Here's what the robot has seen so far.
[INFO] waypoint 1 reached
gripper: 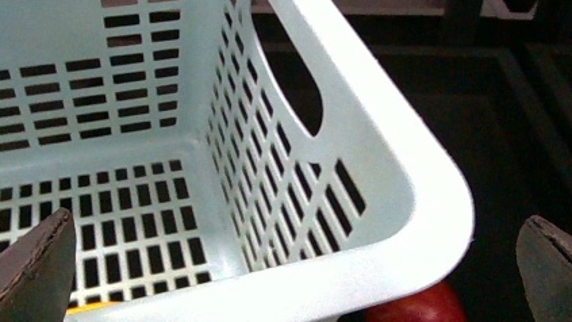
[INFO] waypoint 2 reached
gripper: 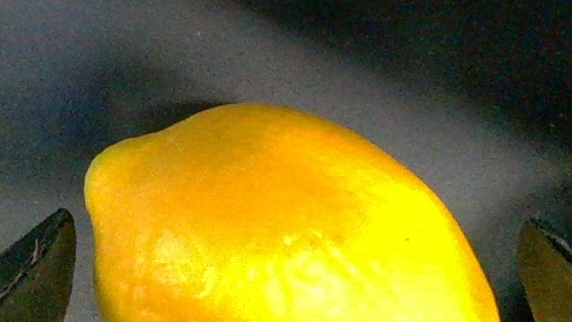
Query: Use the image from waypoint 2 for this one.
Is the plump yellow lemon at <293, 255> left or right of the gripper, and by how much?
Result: left: 0.2 cm
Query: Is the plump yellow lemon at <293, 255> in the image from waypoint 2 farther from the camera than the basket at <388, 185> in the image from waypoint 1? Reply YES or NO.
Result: NO
